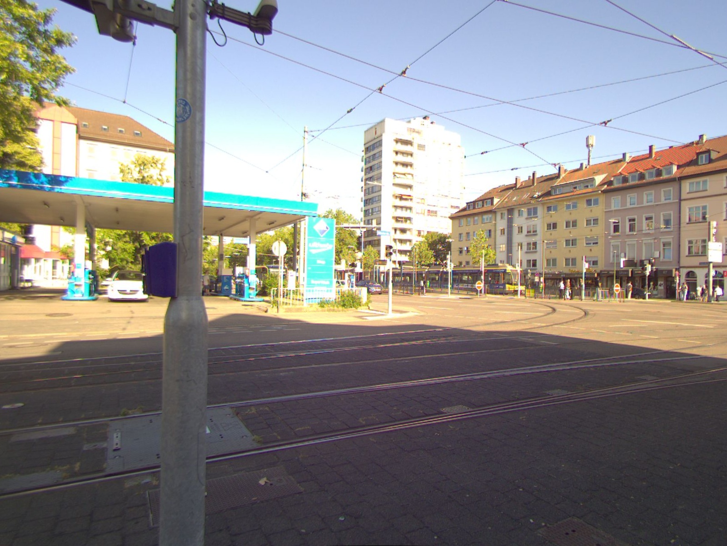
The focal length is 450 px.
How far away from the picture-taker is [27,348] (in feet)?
28.4

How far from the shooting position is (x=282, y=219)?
28.1 meters

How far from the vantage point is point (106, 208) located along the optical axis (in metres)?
25.3

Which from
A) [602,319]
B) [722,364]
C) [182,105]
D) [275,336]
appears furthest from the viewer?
[602,319]

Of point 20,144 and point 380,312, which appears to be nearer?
point 380,312

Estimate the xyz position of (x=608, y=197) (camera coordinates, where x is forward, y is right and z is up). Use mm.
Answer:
(61508, 34308, 10179)

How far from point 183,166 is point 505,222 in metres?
80.8

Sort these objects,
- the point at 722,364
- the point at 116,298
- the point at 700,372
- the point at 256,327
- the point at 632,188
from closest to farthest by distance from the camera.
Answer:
1. the point at 700,372
2. the point at 722,364
3. the point at 256,327
4. the point at 116,298
5. the point at 632,188

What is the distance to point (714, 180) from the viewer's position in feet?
164

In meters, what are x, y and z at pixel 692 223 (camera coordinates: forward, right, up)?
(51.95, 39.26, 5.63)

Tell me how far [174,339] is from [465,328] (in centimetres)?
717

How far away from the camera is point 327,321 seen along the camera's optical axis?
14.8m

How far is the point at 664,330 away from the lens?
1208 centimetres

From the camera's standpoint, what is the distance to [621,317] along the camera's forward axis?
616 inches

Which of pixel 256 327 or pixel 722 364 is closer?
pixel 722 364

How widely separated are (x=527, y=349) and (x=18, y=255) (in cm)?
4414

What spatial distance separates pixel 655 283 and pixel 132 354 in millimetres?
63150

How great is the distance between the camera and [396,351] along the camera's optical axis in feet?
26.3

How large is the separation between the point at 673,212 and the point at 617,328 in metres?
52.5

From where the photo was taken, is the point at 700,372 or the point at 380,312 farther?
the point at 380,312

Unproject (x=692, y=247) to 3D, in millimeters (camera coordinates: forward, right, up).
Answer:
(52255, 39498, 2898)

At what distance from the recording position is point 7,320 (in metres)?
13.4

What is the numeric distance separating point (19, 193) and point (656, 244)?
2489 inches
